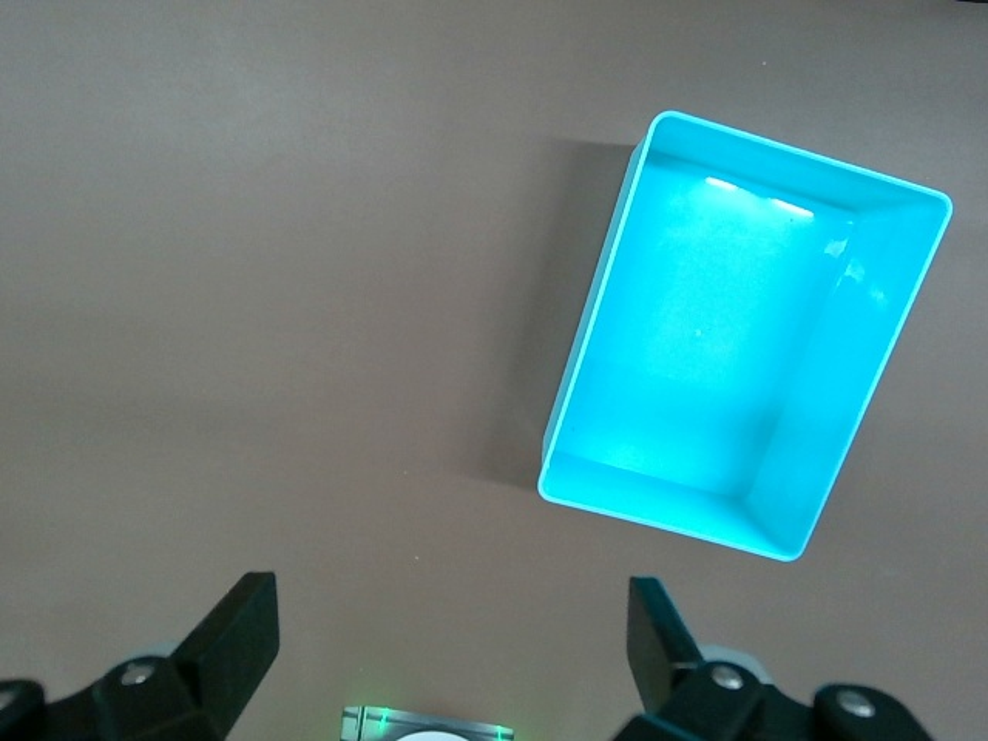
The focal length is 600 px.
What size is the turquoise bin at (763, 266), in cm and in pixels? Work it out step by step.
Real span ≈ 32.1 cm
Edges: (683, 533), (801, 150)
Span in pixels = √((801 - 683)² + (533 - 150)²) = 401 px
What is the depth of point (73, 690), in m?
0.668
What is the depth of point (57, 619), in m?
0.648
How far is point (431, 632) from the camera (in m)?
0.648
